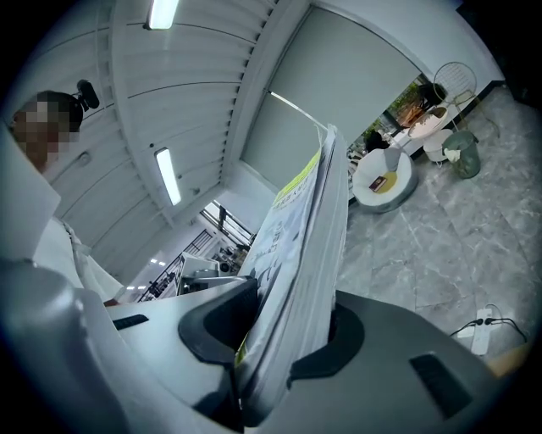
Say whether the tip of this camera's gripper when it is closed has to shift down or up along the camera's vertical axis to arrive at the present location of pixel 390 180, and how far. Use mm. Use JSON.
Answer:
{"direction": "up", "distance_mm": 552}

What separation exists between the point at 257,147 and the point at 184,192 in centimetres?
187.9

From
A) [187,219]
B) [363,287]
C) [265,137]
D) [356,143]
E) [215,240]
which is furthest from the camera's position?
[215,240]

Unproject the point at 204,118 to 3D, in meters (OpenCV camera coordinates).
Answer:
(-1.152, -1.731, 1.694)

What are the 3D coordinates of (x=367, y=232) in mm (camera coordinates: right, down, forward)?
(1203, 155, 1427)

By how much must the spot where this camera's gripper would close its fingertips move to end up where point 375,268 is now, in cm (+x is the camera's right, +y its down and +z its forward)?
(100.1, 40.8, 90.2)

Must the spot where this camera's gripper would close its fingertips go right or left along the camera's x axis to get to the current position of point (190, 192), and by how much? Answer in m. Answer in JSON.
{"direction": "left", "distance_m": 1.684}

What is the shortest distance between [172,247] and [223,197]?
4970 millimetres

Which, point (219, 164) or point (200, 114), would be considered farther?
point (219, 164)

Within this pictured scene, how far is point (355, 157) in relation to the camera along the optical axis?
1.81 m

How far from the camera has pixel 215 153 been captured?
102.90 inches

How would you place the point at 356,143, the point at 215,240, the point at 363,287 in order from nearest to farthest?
the point at 363,287 < the point at 356,143 < the point at 215,240

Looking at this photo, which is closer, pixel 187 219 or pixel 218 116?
pixel 218 116

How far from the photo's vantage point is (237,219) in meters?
4.90

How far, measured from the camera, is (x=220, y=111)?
72.29 inches

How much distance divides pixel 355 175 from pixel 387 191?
578 millimetres

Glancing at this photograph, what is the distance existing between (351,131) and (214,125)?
239.7 cm

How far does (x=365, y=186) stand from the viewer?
158.0cm

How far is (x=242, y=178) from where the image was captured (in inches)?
129.06

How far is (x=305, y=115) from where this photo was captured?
1781 mm

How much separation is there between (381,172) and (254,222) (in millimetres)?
3745

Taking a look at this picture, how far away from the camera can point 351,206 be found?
2.18 meters

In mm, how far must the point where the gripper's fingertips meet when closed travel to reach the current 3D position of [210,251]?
8075

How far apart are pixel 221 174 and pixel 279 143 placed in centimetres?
195.3

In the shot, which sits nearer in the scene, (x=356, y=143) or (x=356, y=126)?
(x=356, y=126)

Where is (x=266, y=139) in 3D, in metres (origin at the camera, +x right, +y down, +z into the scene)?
(-0.131, -1.694, 2.433)

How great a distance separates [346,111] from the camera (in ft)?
4.70
